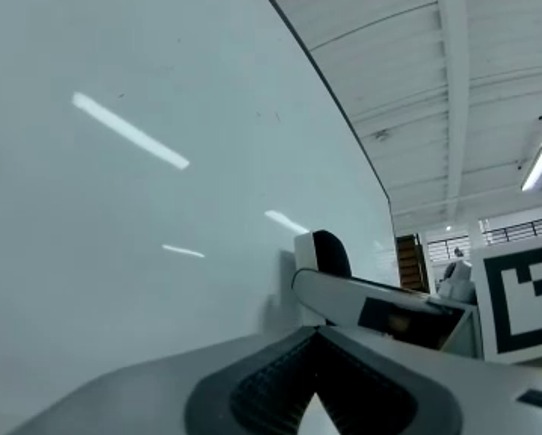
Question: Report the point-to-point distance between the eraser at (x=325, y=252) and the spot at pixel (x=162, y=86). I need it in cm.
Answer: 17.5

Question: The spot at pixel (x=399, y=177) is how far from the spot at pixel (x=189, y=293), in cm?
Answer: 324.8

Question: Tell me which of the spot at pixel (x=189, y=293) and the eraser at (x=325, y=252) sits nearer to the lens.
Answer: spot at pixel (x=189, y=293)

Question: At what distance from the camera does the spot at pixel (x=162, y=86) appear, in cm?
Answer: 13.8

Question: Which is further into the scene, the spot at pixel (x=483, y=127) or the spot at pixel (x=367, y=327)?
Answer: spot at pixel (x=483, y=127)

